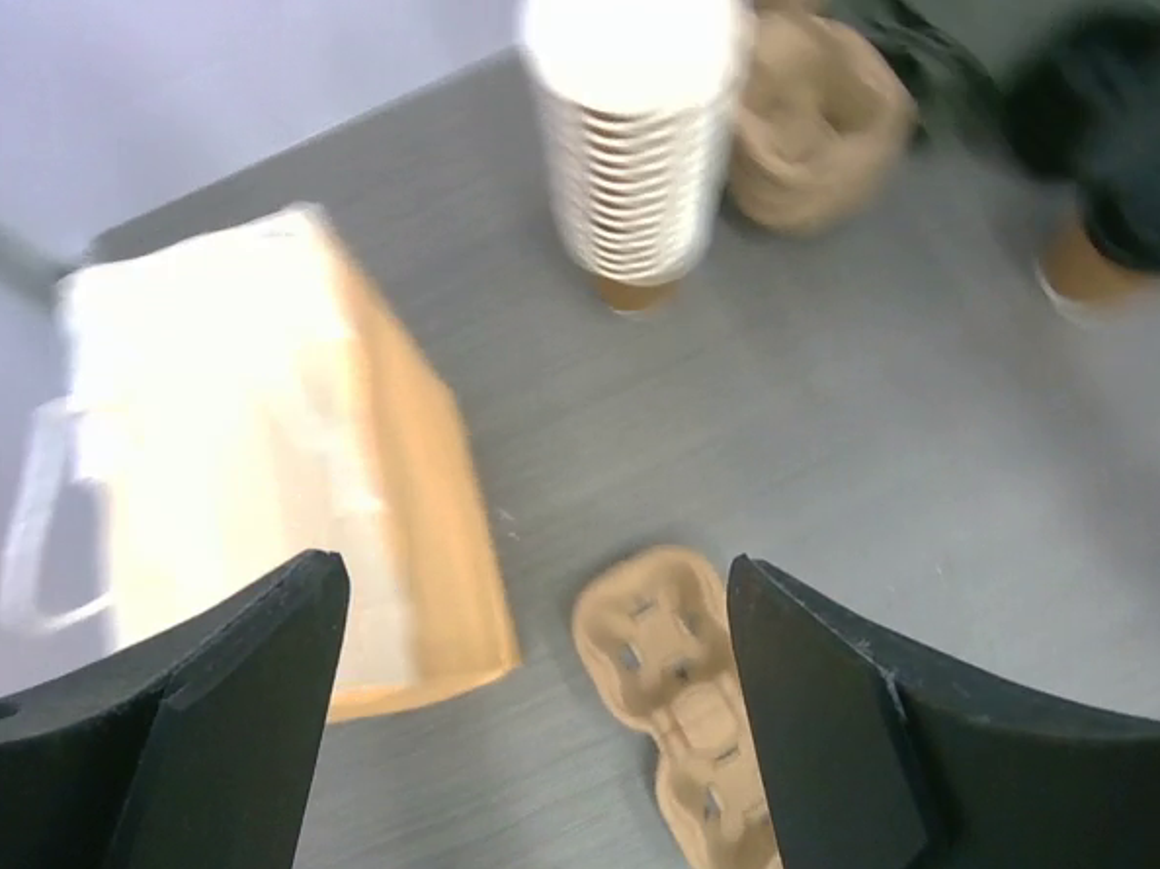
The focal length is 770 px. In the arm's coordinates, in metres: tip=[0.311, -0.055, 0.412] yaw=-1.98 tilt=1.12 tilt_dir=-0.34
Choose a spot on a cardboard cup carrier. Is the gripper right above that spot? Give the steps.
Cardboard cup carrier: pixel (649, 621)
Where the gripper would land: (618, 633)
Offset right in the picture ≈ 0.021 m
Offset up in the picture ≈ 0.008 m
Picture right, in the arm's axes = (cos(yaw), sin(yaw)) = (cos(-1.98), sin(-1.98)) = (-0.398, -0.917)
Picture up, in the arm's axes = (-sin(yaw), cos(yaw)) = (0.917, -0.398)
Move = offset right × picture right + offset up × picture up = 0.021 × (-0.398, -0.917) + 0.008 × (0.917, -0.398) = (-0.001, -0.022) m
Goal = tip + move = (0.311, -0.055) + (-0.001, -0.022) = (0.310, -0.077) m
Length of the move = √((-0.001)² + (-0.022)²) = 0.022 m
Lined up (within 0.02 m)? 0.022 ≥ 0.02, so no
